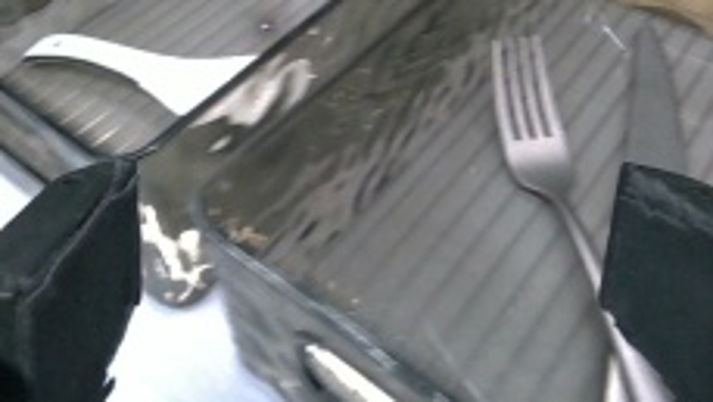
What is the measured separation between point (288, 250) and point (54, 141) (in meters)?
0.08

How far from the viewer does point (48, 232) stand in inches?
2.81

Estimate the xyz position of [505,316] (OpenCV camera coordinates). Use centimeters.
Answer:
(4.7, 3.6, 22.2)

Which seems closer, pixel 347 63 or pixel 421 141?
pixel 347 63

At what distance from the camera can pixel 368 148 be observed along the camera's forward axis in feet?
0.75

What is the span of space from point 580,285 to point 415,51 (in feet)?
0.31

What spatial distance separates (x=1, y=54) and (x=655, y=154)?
27.7 cm

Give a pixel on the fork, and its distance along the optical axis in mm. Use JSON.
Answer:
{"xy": [537, 132], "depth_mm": 263}

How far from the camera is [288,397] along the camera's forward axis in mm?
198

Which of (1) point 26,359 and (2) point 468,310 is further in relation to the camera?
(2) point 468,310

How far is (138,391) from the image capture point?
0.670 ft

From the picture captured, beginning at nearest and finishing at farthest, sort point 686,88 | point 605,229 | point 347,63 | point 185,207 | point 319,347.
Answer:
point 319,347 → point 185,207 → point 347,63 → point 605,229 → point 686,88

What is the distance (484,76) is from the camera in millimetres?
281

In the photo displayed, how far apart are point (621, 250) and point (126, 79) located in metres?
0.24

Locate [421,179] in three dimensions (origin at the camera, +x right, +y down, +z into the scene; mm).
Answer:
(24, -8, 253)

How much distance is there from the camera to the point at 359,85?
20.8 centimetres

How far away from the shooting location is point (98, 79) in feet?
0.93

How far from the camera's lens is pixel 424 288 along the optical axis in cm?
22.8
